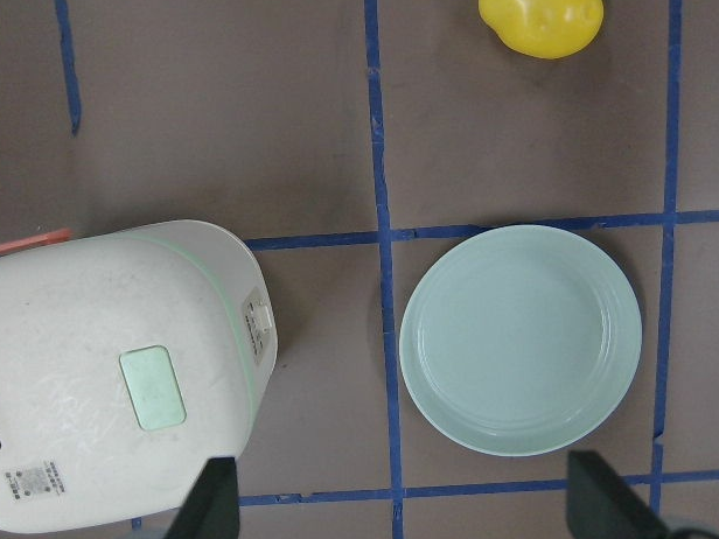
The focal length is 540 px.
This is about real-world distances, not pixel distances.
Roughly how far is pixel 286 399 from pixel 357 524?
0.14 m

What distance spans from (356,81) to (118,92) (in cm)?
19.3

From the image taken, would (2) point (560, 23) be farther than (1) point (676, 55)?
No

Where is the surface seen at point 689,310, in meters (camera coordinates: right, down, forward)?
(0.287, 0.036, 0.467)

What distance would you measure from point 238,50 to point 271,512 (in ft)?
1.35

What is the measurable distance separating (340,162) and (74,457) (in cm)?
28.1

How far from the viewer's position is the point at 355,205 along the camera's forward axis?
453 mm

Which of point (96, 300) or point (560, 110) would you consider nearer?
point (96, 300)

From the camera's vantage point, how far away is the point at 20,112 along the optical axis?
1.446 ft

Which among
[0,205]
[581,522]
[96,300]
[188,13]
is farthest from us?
[0,205]

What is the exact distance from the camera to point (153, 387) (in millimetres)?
288

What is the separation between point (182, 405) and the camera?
29.1 cm

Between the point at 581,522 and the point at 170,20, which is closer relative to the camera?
the point at 581,522

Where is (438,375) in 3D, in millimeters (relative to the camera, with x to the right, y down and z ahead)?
(68, 92, 468)

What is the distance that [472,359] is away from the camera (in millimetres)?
469

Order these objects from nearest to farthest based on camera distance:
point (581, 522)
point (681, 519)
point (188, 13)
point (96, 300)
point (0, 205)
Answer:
point (581, 522) → point (96, 300) → point (188, 13) → point (0, 205) → point (681, 519)

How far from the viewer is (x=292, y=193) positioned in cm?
45.1

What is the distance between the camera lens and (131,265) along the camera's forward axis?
0.28 m

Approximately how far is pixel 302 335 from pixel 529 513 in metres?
0.27

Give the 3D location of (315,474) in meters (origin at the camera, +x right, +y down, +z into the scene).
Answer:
(-0.040, 0.189, 0.499)

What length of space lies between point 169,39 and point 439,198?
25.2 centimetres

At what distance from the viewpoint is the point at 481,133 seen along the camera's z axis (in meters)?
0.44

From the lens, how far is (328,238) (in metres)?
0.46
